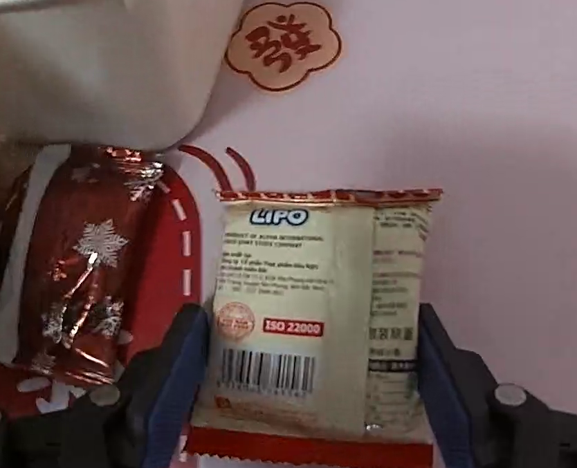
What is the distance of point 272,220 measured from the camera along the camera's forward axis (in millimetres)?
125

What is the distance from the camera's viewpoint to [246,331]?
0.116 meters

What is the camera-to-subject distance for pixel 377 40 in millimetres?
169

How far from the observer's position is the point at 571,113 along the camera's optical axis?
0.504ft

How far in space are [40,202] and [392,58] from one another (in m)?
0.150

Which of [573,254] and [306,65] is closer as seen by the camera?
[573,254]

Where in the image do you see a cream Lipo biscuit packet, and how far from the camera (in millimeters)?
(315, 314), 113 millimeters

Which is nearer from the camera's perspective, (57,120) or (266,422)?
(266,422)

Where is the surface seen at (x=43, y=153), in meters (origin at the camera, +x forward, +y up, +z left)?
(0.142, 0.029, 0.095)

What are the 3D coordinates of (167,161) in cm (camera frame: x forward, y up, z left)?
(15.1, 2.6, 4.5)

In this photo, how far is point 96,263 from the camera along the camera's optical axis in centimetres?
12.7

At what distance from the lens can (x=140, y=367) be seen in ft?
0.296

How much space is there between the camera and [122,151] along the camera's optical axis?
144mm

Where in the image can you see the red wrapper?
(80, 273)

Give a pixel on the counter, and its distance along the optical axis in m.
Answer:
[547, 142], 0.149 m

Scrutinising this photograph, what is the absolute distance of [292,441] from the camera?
10.6 cm

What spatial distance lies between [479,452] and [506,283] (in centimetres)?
7.8

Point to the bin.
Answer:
(42, 59)

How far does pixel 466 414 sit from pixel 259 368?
5.7 cm

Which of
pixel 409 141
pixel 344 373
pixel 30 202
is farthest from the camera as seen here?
pixel 409 141

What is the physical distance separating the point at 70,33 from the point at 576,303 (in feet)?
0.583
